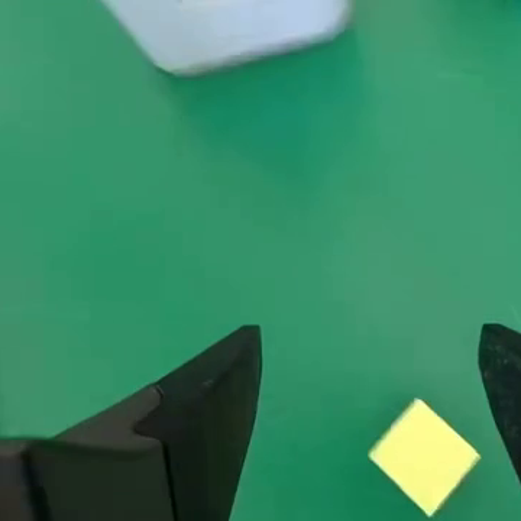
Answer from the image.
The true width of the small yellow-green block is 31 mm.
